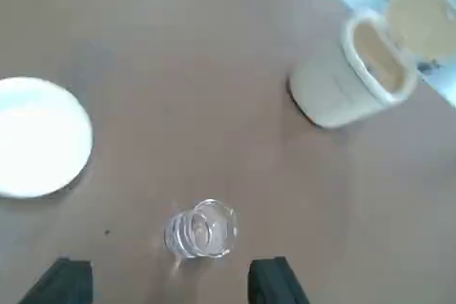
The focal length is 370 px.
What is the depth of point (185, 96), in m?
0.507
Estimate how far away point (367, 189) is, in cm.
61.8
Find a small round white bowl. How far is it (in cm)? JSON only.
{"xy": [22, 135], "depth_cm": 38.7}
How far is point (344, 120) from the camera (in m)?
0.570
